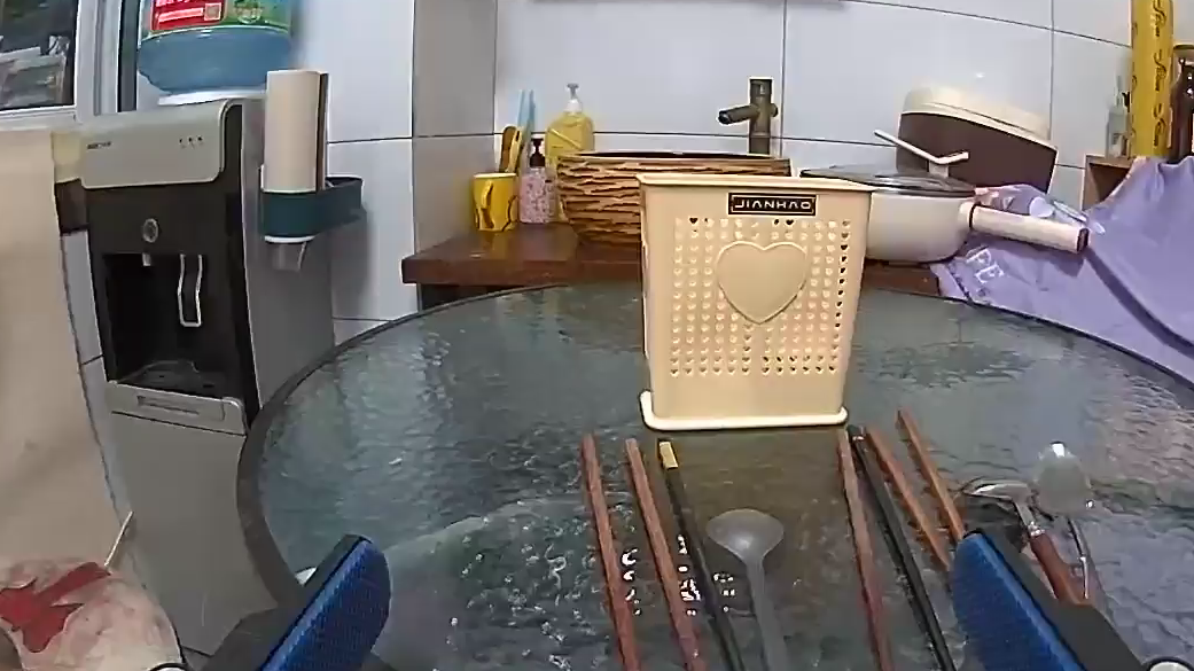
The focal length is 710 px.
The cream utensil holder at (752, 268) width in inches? I'd say 5.3in.
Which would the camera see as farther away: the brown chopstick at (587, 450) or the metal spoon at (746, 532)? The more distant is the brown chopstick.
